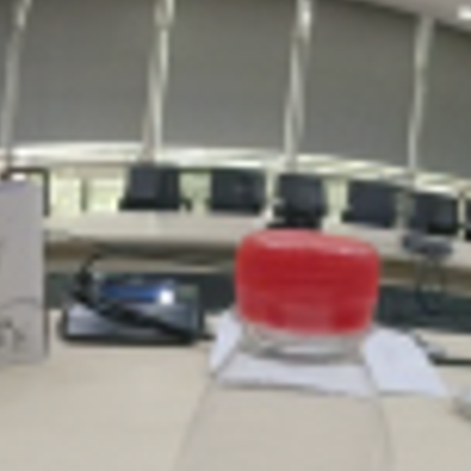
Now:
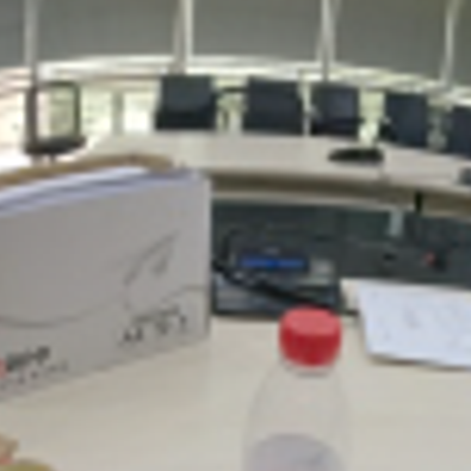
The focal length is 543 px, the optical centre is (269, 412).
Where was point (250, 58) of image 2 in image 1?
[219, 147]
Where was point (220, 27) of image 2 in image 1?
[189, 115]
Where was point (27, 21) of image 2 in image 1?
[5, 102]
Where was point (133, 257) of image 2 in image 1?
out of view
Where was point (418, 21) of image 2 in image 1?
[383, 106]
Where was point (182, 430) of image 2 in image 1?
out of view
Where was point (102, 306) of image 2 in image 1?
out of view
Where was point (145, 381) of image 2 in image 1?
out of view
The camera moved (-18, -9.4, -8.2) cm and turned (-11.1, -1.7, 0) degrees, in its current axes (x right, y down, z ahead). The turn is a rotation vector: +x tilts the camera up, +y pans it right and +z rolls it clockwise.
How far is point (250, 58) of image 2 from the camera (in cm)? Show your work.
Match in image 1: (219, 147)
Lens distortion: too large to triangulate
Estimated depth ~ 408.4 cm
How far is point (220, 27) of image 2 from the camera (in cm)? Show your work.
Match in image 1: (189, 115)
Lens distortion: too large to triangulate
Estimated depth ~ 385.4 cm
